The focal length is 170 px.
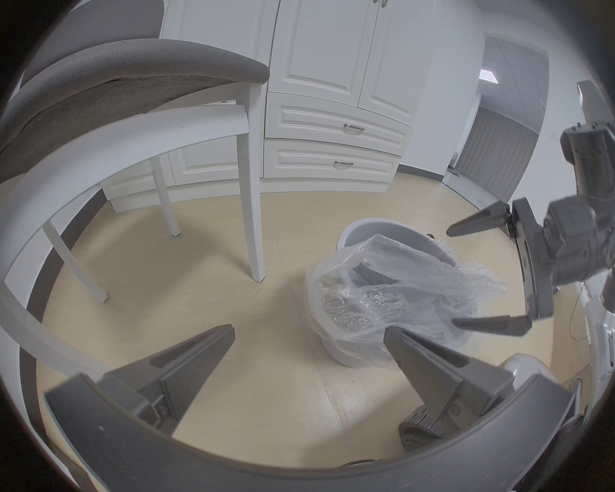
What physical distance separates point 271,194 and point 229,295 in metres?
0.55

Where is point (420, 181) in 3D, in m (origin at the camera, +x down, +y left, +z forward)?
(-0.712, -1.223, 1.516)

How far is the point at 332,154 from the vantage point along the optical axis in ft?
2.41

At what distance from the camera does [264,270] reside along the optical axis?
41.5 centimetres

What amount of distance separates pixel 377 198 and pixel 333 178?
303mm

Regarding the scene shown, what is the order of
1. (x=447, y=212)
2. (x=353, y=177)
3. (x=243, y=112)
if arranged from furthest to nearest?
(x=447, y=212) > (x=353, y=177) > (x=243, y=112)

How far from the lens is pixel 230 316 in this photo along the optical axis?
0.35m

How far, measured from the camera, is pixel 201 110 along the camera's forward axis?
0.12 m

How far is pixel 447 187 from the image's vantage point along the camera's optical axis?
1.73 m

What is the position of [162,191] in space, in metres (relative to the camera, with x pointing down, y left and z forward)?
(-0.165, 0.430, 0.381)

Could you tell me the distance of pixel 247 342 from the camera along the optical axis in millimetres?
312

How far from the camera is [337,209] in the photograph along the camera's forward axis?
0.76 m

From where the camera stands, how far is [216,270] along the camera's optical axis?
0.43 metres

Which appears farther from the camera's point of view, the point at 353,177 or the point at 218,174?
the point at 353,177

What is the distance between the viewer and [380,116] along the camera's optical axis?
2.079 feet

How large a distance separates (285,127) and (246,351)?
0.76m

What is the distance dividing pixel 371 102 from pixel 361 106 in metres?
0.06

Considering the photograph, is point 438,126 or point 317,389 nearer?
point 317,389

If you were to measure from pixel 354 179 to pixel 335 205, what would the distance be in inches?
9.25

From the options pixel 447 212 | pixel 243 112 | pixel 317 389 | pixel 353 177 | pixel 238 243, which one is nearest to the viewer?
pixel 243 112

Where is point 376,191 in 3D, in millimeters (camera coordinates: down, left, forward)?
(-359, -446, 994)

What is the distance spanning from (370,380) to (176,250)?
0.65m

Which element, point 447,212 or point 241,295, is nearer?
point 241,295
